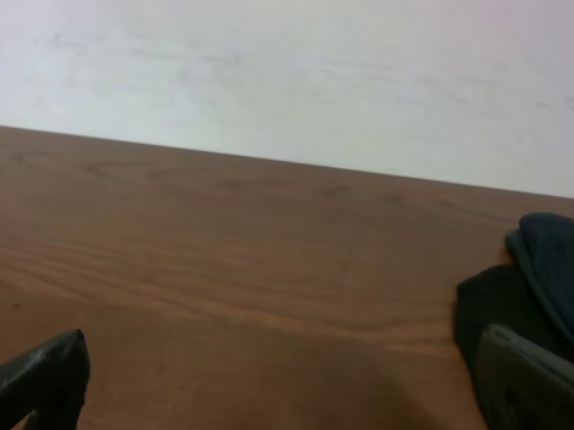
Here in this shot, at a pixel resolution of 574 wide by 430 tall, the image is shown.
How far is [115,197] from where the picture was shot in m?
0.480

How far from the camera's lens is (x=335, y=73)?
53.9 cm

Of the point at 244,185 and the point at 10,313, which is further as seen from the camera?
the point at 244,185

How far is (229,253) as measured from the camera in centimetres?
40.5

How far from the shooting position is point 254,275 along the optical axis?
380 mm

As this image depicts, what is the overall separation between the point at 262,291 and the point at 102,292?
0.459 feet

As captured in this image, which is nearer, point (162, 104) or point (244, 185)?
point (244, 185)

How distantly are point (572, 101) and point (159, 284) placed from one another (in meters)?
0.564

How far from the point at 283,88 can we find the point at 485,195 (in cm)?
32.8

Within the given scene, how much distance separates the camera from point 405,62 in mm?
524

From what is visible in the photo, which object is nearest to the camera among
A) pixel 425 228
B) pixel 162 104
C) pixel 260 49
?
pixel 425 228

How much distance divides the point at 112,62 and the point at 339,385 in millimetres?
532

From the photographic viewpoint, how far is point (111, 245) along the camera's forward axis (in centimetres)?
39.9

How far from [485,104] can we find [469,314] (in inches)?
12.92

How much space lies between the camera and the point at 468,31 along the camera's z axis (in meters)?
0.500

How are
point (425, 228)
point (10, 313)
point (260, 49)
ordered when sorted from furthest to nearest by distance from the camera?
point (260, 49)
point (425, 228)
point (10, 313)

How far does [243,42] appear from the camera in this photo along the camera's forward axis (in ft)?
1.747

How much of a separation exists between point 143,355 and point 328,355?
0.459ft

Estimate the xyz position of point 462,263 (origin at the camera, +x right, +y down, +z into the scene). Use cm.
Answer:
(18.8, 5.2, 42.6)

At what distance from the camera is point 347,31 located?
1.682ft

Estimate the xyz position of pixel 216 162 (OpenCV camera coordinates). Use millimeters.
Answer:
(-106, -79, 593)

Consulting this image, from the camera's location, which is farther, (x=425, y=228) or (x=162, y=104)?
(x=162, y=104)

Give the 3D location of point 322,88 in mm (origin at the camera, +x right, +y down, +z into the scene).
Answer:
(49, -176, 551)
